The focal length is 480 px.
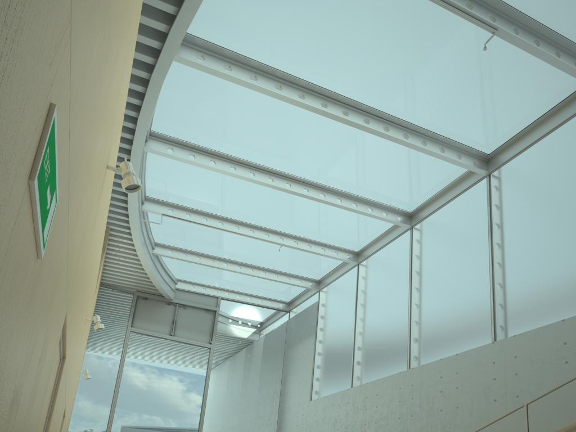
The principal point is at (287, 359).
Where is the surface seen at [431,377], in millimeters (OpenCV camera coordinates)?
(2089, 272, 6974)

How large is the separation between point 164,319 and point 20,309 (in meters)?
10.8

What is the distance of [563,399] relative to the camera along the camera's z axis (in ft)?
10.8

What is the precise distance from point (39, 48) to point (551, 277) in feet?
19.4

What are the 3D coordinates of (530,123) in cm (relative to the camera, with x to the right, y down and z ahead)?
(308, -299, 607)

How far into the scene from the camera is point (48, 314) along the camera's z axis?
1443 mm

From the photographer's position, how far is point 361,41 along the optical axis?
502cm

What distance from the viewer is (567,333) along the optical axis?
5.10 m

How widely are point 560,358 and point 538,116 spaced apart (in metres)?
3.13

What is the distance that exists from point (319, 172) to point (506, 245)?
9.59ft

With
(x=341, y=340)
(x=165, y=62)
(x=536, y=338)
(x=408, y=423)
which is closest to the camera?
(x=165, y=62)

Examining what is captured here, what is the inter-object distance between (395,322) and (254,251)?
350cm

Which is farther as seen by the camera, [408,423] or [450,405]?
[408,423]

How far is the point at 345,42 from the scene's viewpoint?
16.5ft

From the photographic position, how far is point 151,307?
11337 millimetres

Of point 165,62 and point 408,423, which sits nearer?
point 165,62

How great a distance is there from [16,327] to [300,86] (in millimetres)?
5697

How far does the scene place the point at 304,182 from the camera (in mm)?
7485

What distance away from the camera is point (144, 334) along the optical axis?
11086 mm

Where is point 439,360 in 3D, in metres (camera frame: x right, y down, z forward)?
(2.18, 0.02, 6.89)

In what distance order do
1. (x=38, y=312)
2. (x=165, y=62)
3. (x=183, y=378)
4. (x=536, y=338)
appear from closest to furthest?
(x=38, y=312) < (x=165, y=62) < (x=536, y=338) < (x=183, y=378)

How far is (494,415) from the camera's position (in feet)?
19.0
